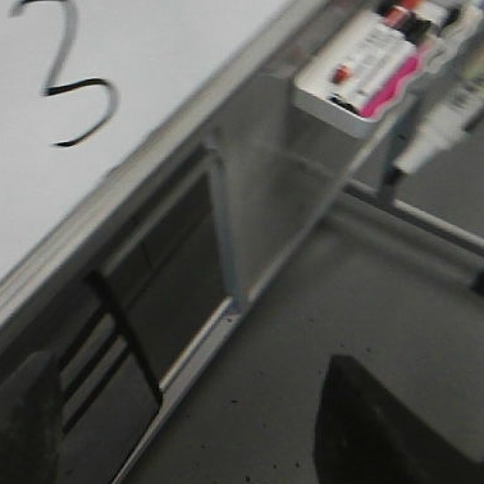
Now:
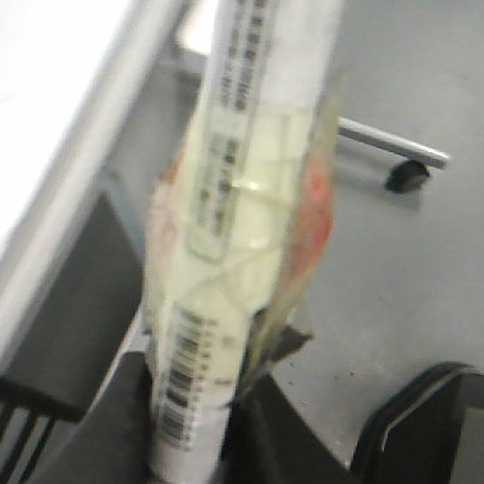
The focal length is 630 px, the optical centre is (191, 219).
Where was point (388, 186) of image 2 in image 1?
[473, 288]
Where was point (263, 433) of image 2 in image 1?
on the gripper
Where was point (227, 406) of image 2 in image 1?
moved
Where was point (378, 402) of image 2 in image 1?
out of view
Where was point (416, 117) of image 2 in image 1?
out of view
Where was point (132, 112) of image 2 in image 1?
[239, 86]
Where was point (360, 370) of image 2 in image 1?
hidden
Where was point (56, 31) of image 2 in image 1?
[201, 21]
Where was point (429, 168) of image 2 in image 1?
out of view
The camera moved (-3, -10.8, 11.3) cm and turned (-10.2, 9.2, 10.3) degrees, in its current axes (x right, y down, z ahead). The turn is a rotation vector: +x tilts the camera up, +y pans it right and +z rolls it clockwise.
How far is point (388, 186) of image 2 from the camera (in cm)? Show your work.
Match in image 1: (473, 288)
Lens distortion: small
With the camera's turn undone = (473, 288) rotated by (10.2, -9.2, -10.3) degrees = (357, 135)
Parallax in y = 135 − 186 = -51 px
Pixels from centre = 135 − 219 = -84 px
Depth = (focal length × move down − pixels from centre × move ahead) / parallax = (630 × (-10.8) − (-84) × 11.3) / (-51) = (-6804 − (-949.2)) / (-51) = -5854.8 / (-51) = 114.8 cm
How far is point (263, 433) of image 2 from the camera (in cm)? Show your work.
Match in image 1: it moves with the camera, so can't triangulate
Depth by eye ≈ 8.4 cm
